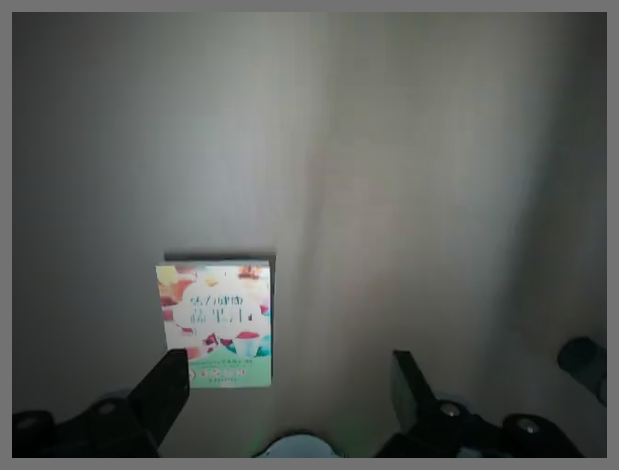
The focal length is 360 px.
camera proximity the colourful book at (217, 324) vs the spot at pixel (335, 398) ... colourful book at (217, 324)
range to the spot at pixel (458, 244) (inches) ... 24.4
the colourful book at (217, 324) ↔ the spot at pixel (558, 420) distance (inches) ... 29.4
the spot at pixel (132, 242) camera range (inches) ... 22.0
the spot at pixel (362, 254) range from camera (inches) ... 23.9
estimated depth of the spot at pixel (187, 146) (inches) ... 20.7
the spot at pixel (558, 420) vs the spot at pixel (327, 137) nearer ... spot at pixel (327, 137)
